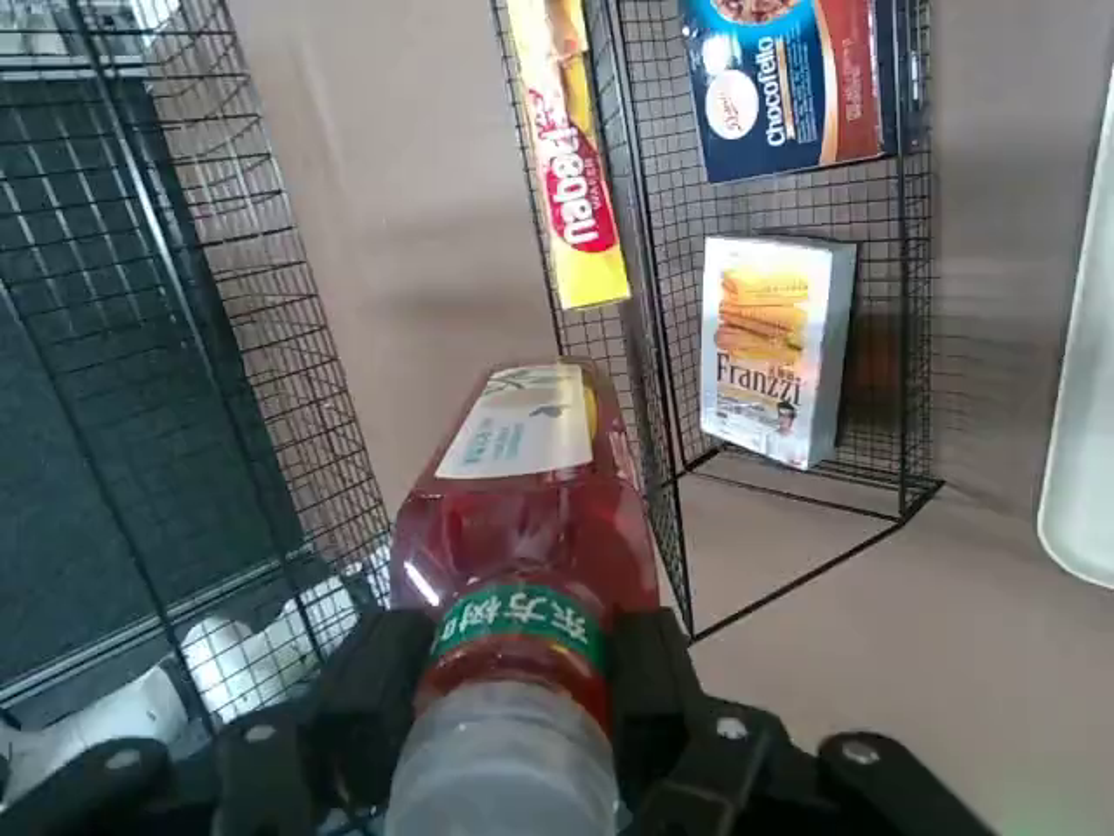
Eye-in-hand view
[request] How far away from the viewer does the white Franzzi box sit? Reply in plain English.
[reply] Looks like 45.4cm.
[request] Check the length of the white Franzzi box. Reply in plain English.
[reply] It's 15.9cm long.
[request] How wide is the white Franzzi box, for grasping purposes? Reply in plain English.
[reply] It's about 10.1cm across.
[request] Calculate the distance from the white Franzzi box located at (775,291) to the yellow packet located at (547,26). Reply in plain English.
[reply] Looks like 23.1cm.
